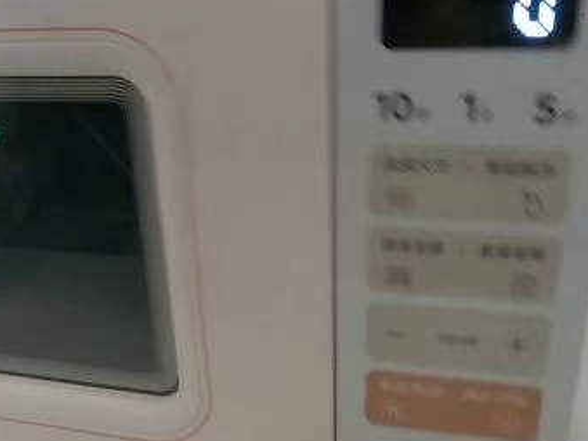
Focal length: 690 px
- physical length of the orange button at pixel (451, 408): 5.8 centimetres
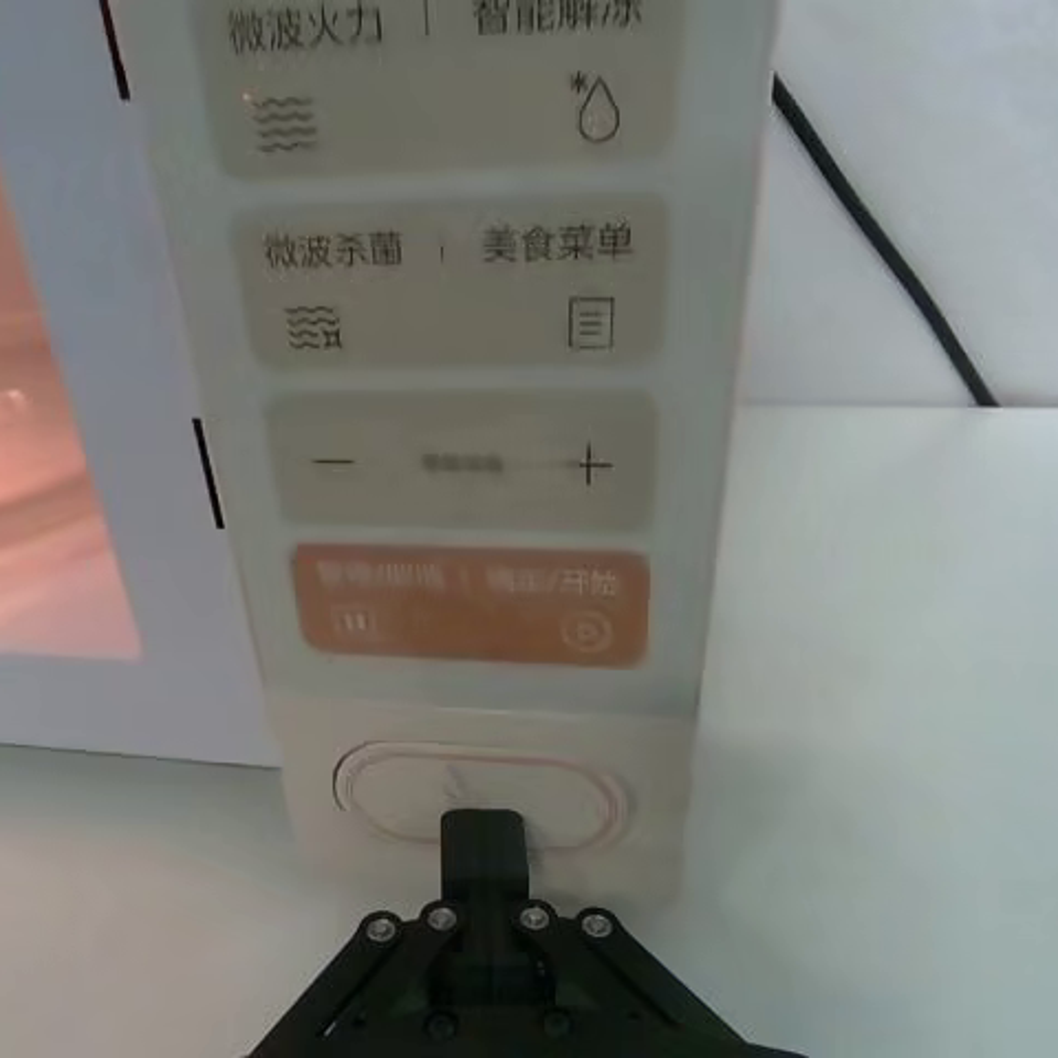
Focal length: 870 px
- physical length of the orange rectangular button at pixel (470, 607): 6.1 centimetres
